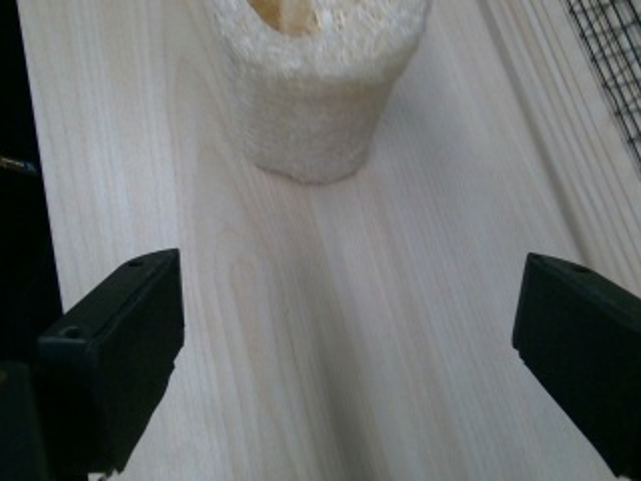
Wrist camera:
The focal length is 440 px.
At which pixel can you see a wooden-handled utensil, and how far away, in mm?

I don't see a wooden-handled utensil.

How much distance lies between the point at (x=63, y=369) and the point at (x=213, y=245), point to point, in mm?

They're about 115 mm apart.

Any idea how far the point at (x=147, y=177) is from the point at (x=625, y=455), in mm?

Somewhere around 174 mm.

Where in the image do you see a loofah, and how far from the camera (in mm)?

(x=317, y=95), 117 mm

